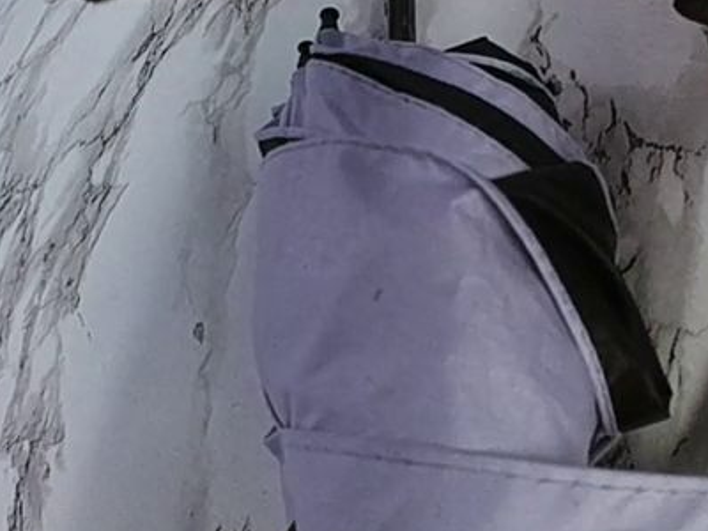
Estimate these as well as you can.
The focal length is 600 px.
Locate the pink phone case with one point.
Can't see any pink phone case
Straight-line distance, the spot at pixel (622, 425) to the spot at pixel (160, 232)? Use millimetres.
149
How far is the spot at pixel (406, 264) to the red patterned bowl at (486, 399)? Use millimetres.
No red patterned bowl in view
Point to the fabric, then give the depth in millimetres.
(430, 351), 72mm
